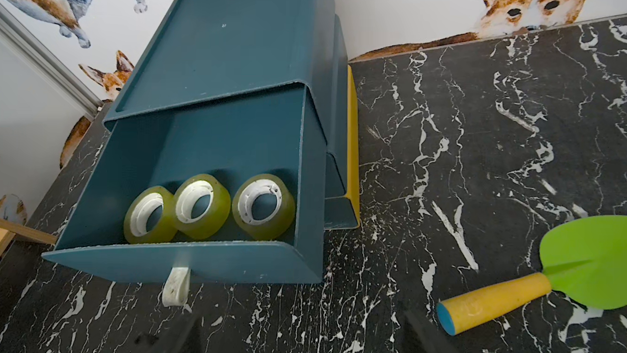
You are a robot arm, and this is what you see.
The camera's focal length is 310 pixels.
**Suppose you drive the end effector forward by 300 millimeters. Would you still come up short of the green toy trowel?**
nope

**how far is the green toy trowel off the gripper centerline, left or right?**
right by 273 millimeters

